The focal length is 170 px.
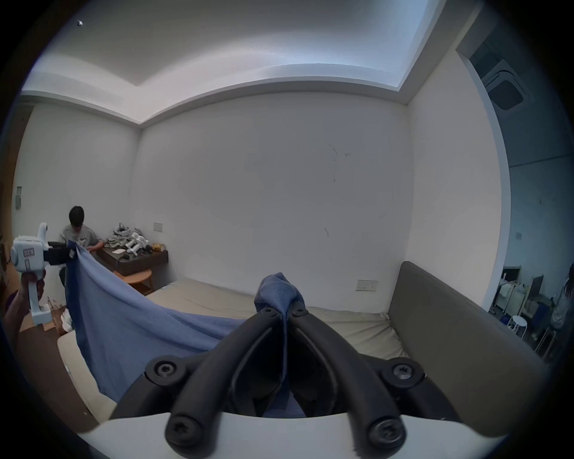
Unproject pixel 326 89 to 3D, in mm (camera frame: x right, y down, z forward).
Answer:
(334, -1196, 1095)

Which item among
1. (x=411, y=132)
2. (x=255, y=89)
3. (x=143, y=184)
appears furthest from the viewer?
(x=143, y=184)

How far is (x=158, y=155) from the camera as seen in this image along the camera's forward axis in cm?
150.6

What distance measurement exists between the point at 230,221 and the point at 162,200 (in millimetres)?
939

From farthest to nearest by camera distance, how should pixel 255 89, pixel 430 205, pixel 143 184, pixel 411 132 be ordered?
pixel 143 184, pixel 255 89, pixel 411 132, pixel 430 205

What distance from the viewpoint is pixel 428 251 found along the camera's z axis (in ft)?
2.759

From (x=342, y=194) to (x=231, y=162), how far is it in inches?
37.68

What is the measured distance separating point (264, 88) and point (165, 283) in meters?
2.320

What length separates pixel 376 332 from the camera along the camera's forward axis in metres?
0.957

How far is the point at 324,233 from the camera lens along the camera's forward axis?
4.102 ft

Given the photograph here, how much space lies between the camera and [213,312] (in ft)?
3.577

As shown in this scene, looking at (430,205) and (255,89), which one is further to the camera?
(255,89)

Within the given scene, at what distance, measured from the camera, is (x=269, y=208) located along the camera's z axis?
1.311 meters

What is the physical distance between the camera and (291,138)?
1.229 m

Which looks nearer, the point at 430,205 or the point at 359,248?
the point at 430,205

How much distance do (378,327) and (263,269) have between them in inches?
40.64

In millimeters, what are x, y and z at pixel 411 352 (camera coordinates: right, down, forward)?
(749, 739, 650)

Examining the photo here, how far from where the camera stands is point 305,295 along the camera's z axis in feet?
4.330

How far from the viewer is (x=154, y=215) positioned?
157.5cm

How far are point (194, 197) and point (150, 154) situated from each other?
1068 mm

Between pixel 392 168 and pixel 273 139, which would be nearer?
pixel 392 168

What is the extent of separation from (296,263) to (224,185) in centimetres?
89.6

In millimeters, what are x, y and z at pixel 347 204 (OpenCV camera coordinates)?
(451, -185, 1198)
